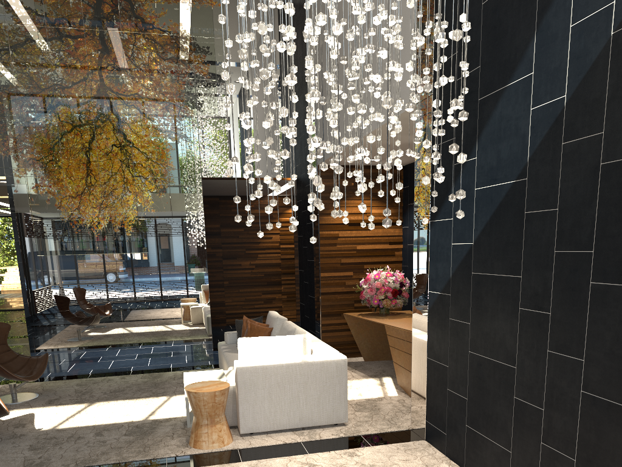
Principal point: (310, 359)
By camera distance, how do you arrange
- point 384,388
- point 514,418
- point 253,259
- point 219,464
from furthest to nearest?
1. point 253,259
2. point 384,388
3. point 219,464
4. point 514,418

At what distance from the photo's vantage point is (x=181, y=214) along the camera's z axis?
8317mm

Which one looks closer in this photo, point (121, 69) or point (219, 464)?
point (219, 464)

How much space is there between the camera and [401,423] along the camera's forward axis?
5022mm

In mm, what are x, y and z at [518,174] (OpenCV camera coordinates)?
(1221, -1086, 3084)

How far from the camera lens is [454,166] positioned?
377cm

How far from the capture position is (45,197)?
6.99 meters

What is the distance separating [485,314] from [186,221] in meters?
6.07

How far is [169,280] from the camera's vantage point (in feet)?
27.8

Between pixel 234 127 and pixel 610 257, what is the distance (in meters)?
7.09

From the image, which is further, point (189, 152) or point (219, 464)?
point (189, 152)

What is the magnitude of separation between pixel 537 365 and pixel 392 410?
2473 millimetres

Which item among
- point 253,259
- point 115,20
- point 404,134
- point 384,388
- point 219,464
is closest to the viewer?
point 219,464

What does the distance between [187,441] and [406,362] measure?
8.72 ft

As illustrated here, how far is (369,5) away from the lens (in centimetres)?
218

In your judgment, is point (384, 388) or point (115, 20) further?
point (115, 20)

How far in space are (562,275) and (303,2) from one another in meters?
6.66

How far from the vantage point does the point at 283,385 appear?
475 cm

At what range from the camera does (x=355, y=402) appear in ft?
18.9

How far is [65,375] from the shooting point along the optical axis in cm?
740

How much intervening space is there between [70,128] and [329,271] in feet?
12.9

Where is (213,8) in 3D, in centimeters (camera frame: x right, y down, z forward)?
(-131, -470, 703)

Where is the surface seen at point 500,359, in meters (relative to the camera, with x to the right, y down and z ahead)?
(1.23, 0.00, 3.39)
